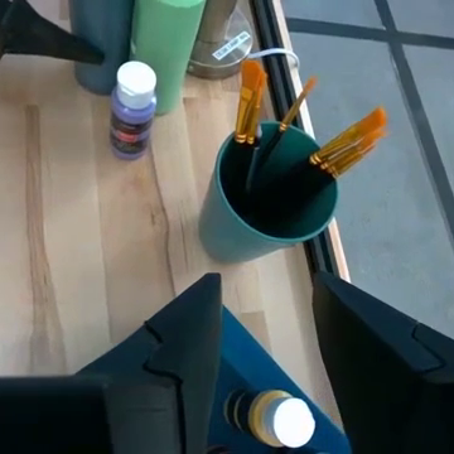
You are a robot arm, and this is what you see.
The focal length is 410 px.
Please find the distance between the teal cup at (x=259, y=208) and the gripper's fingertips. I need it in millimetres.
227 mm
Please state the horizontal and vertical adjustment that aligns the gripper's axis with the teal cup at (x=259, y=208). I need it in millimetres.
right: 6 mm, down: 49 mm
